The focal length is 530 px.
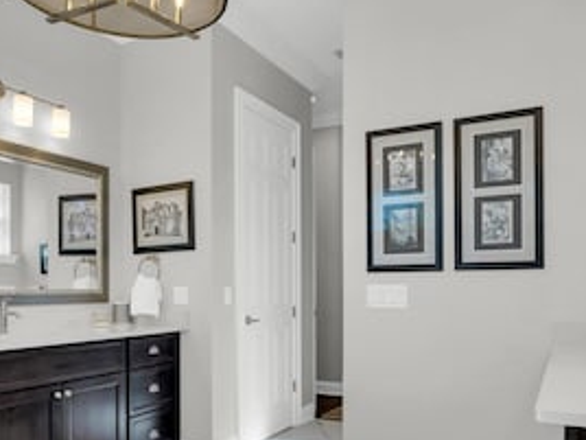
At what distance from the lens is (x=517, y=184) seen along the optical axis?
237 centimetres

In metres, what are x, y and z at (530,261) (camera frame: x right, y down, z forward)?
(1.03, 0.19, 2.30)

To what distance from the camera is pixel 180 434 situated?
10.9 feet

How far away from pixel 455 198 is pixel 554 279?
0.56 m

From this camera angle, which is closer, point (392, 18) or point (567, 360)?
point (567, 360)

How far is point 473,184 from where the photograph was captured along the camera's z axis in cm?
246

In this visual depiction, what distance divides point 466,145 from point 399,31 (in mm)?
684

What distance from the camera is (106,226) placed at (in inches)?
141

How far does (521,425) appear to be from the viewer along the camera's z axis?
223cm

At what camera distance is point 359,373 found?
2.62 m

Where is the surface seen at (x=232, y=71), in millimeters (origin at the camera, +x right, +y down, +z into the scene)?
(-398, -963, 3704)

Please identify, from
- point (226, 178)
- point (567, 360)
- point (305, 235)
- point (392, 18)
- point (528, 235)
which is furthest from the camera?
point (305, 235)

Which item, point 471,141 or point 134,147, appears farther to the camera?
point 134,147

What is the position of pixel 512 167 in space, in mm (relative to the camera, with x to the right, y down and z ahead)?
(973, -215, 2390)

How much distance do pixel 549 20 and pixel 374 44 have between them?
2.60ft

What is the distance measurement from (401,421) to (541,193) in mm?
1229

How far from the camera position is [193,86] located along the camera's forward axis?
3547 mm

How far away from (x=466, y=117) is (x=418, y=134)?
23 centimetres

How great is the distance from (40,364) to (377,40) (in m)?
2.29

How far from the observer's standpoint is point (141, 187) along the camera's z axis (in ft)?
12.1

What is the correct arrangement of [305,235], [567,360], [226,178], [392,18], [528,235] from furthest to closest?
[305,235] > [226,178] > [392,18] > [528,235] > [567,360]

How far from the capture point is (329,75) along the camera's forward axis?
466cm
